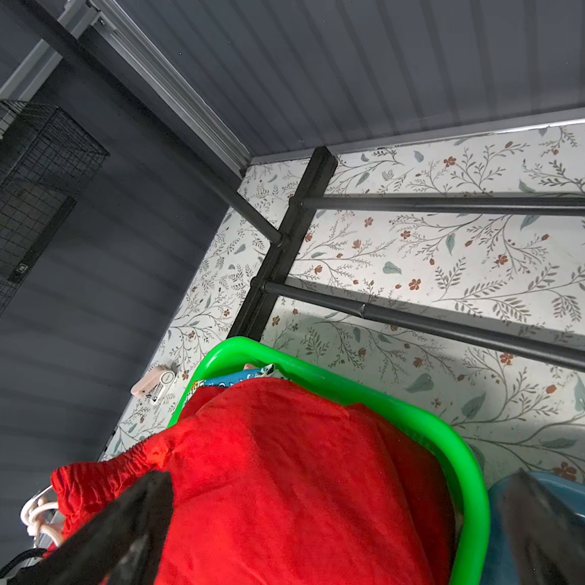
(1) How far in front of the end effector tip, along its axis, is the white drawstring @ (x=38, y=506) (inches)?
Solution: 4.1 inches
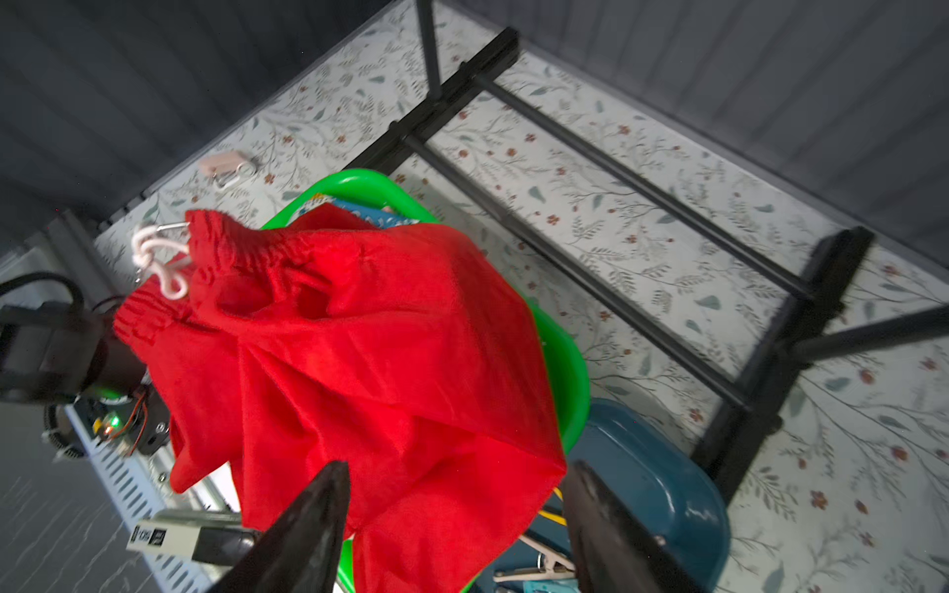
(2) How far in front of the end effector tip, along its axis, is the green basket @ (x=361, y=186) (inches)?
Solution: 13.5 inches
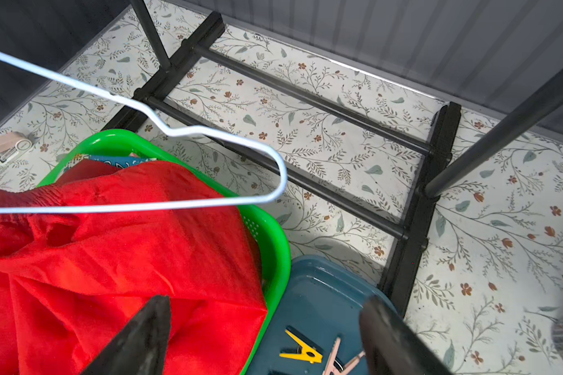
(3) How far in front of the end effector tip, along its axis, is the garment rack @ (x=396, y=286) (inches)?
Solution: 7.9 inches
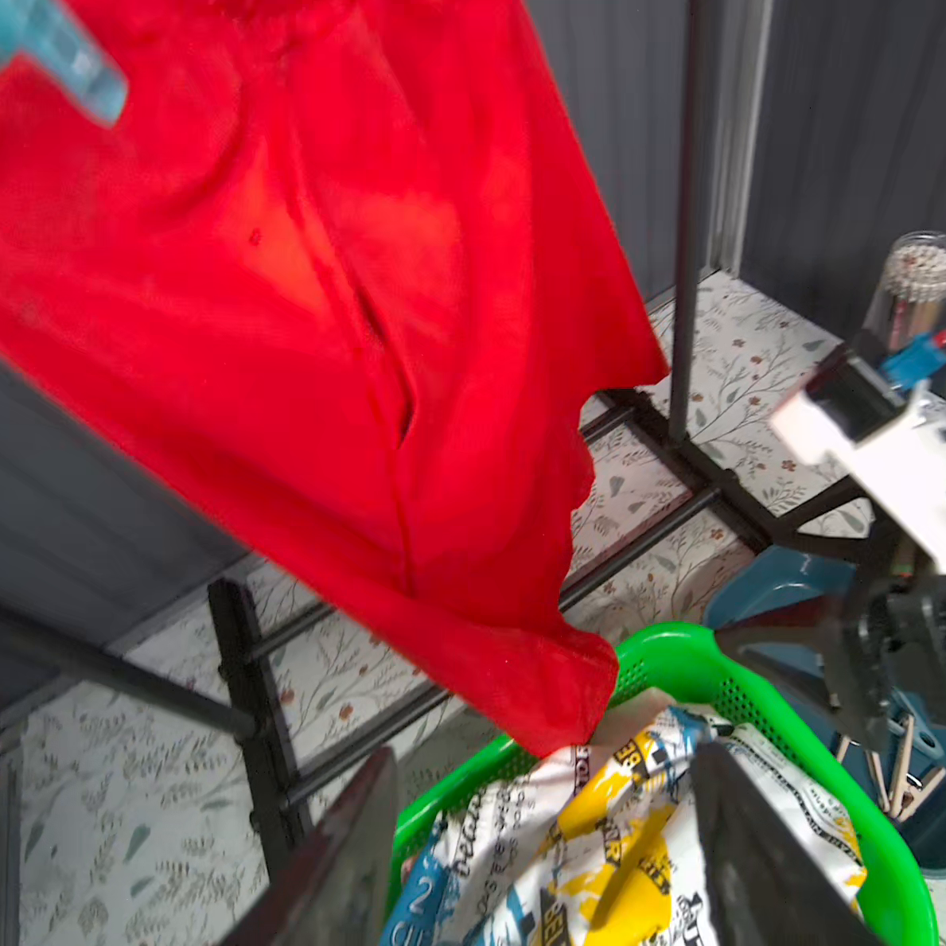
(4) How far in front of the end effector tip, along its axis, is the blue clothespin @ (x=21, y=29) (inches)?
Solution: 3.6 inches
